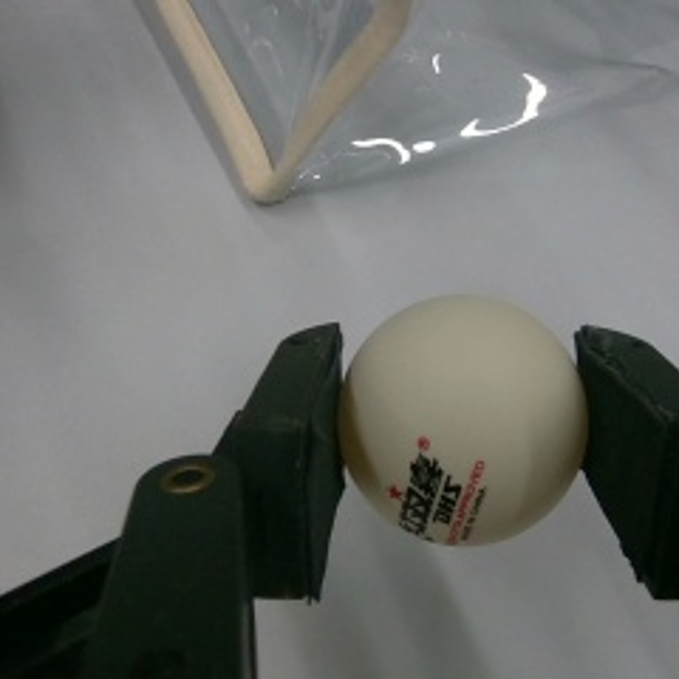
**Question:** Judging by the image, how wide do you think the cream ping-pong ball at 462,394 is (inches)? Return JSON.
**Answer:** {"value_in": 1.2}

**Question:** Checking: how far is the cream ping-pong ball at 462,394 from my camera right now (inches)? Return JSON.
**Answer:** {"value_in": 2.7}

